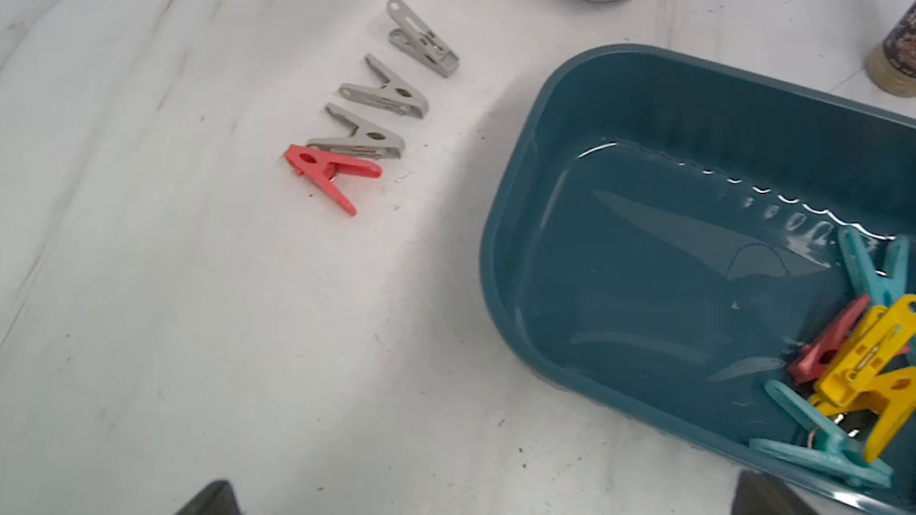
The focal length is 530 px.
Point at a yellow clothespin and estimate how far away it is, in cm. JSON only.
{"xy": [885, 332], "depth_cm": 23.4}
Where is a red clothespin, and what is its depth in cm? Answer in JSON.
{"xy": [817, 352], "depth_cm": 24.8}
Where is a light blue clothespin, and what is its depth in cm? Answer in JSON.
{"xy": [833, 457], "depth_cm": 22.7}
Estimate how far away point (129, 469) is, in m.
0.237
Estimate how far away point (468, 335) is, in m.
0.263
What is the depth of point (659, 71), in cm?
26.6
